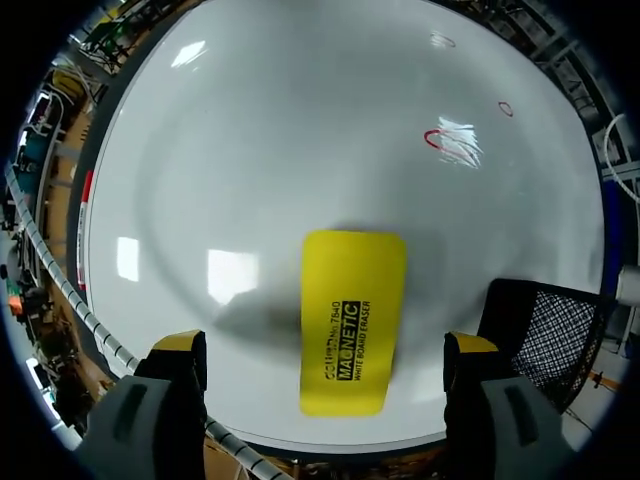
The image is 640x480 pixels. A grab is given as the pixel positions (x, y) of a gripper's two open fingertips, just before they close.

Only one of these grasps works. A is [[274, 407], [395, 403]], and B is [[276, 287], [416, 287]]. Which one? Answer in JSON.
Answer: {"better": "B", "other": "slips"}

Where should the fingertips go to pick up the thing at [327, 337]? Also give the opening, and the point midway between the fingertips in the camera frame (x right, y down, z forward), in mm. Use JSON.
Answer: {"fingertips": [[285, 325], [404, 327]], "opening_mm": 71, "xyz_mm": [12, 48, 115]}

